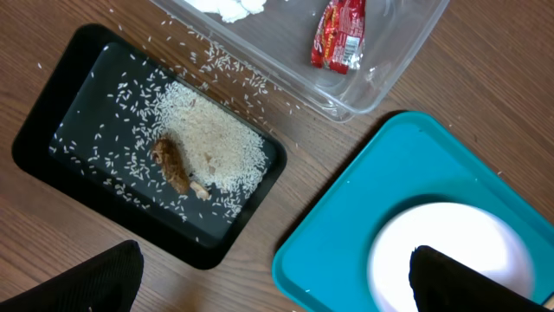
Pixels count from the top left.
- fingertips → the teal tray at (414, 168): 0.339 meters
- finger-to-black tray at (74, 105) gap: 0.362 meters
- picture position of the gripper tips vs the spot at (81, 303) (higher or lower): Higher
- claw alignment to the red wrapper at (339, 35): Right by 0.070 meters / up by 0.056 meters
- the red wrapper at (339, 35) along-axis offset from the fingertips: 0.279 meters
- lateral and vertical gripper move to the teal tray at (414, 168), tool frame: Right by 0.183 meters / down by 0.109 meters
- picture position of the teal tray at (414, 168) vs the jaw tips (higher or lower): Higher
